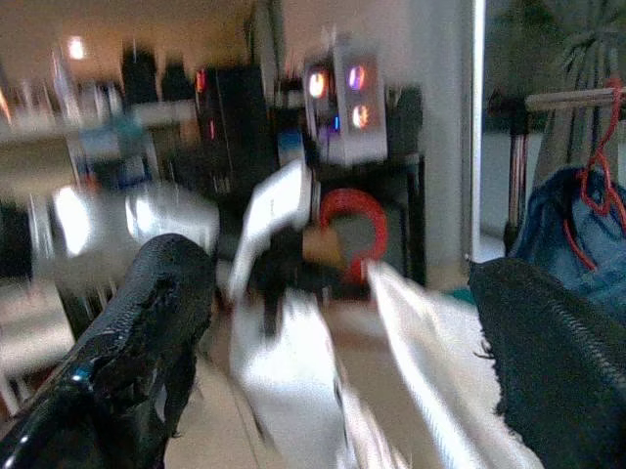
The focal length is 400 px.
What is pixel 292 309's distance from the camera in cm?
28.5

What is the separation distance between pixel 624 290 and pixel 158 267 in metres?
0.406

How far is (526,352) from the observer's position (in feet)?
0.254

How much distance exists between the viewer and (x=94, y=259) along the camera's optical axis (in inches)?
11.04

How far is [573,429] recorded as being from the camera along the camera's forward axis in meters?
0.065

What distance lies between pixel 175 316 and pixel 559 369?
0.069 metres

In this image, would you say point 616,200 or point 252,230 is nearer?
point 252,230

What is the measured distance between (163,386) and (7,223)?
27.8cm

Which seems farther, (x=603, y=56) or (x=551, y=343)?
(x=603, y=56)

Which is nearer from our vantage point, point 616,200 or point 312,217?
point 312,217

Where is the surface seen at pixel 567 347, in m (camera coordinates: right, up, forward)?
(0.043, -0.020, 0.067)

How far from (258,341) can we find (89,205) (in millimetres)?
157

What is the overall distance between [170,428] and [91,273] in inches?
9.88

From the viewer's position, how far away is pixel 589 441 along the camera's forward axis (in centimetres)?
6.3

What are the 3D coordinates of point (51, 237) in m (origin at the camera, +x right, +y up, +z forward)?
(-0.185, -0.005, 0.274)

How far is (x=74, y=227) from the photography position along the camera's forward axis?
0.276m

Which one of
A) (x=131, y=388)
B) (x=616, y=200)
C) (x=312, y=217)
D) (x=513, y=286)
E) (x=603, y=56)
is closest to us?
(x=131, y=388)

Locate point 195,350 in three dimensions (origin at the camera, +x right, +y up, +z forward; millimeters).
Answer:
(-25, -25, 84)

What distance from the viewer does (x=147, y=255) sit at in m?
0.084

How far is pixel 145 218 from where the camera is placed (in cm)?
28.7

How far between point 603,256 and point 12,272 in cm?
56.6

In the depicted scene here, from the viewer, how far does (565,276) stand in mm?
535

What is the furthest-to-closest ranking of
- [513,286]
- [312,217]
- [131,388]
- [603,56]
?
[603,56] → [312,217] → [513,286] → [131,388]
